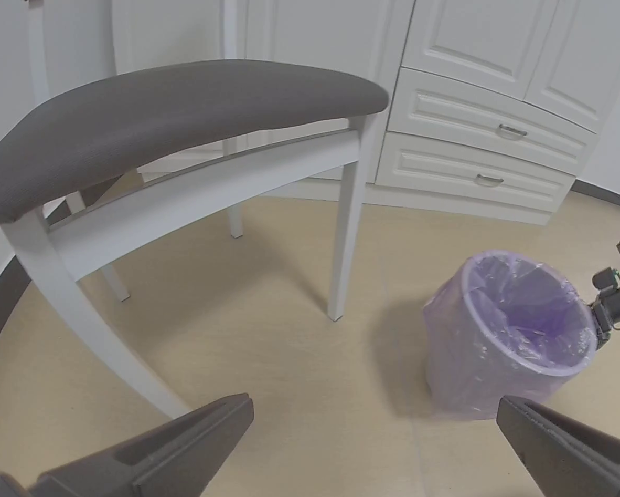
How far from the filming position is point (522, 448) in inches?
2.06

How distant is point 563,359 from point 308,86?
1.510ft

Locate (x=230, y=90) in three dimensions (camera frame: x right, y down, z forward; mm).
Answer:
(-67, -125, 203)

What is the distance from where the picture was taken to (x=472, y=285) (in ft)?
1.061

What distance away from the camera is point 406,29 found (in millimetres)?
547

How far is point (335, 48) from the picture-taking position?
0.603 m

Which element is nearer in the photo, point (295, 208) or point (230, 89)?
point (230, 89)

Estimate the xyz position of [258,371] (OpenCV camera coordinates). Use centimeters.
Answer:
(-10.0, 22.0, 47.5)

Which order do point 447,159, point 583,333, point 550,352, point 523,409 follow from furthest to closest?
point 447,159, point 550,352, point 583,333, point 523,409

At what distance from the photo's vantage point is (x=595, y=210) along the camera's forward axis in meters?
1.103

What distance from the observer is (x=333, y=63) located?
0.631m

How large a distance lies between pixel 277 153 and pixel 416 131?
0.630m

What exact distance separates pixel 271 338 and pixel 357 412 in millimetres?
217

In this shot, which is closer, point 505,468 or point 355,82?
point 355,82

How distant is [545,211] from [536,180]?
18.4 cm

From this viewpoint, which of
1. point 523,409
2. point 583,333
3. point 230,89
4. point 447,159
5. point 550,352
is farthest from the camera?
point 447,159

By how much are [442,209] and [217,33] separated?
34.81 inches

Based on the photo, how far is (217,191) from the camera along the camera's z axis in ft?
0.723

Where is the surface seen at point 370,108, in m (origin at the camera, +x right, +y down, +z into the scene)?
(0.056, -0.145, 0.259)

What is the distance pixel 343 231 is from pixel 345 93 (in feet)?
0.715

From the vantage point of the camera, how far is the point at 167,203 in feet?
0.632

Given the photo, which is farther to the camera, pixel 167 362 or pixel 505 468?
pixel 167 362

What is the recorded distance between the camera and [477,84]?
0.599m
